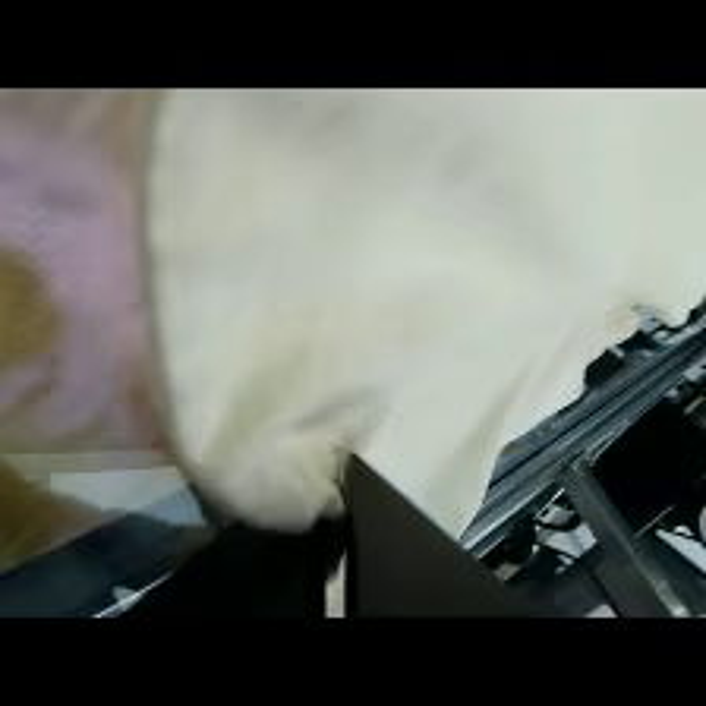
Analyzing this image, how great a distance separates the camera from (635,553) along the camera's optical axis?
1.643 feet

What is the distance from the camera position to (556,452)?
1.769 ft

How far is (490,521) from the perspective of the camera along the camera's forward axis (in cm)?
48.5

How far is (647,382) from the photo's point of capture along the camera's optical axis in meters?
0.66

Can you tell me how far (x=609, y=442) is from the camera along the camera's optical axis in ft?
2.18

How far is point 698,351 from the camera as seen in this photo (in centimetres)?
76.3

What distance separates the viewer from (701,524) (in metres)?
0.64

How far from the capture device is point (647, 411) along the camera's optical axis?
0.67m

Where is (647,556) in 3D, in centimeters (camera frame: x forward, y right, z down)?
(50.5, 21.3, 12.9)

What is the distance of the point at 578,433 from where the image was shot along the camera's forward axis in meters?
0.56
